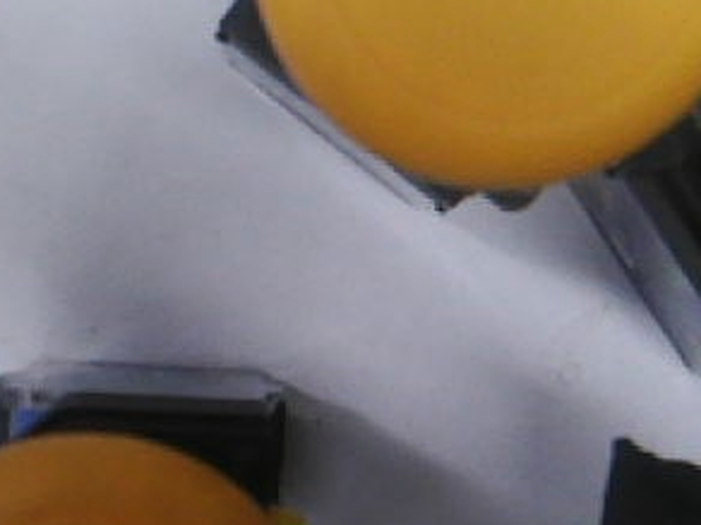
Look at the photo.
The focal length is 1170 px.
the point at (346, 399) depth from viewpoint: 165 mm
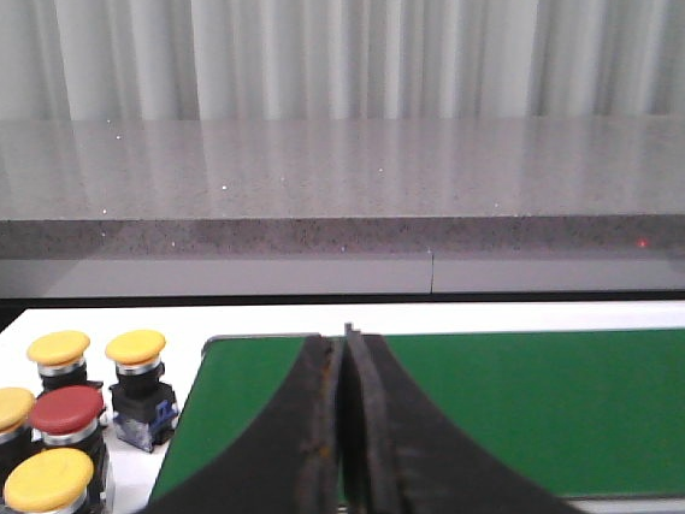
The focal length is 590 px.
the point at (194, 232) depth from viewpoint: 576 mm
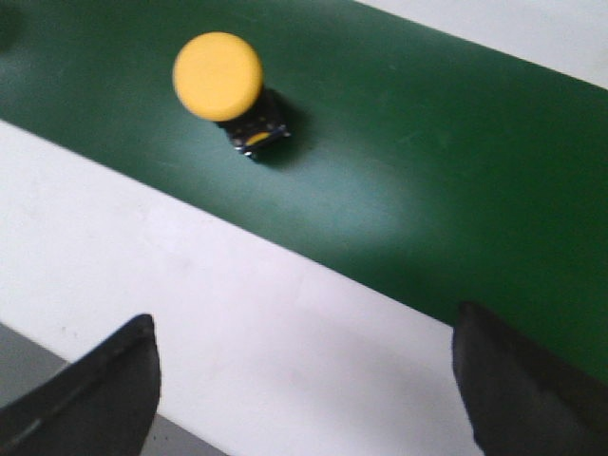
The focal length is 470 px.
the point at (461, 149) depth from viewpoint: 258 mm
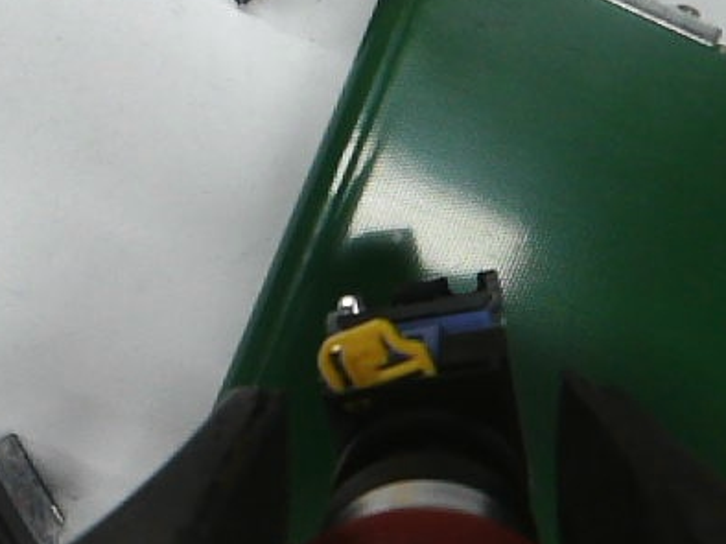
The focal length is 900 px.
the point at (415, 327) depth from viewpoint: 136 mm
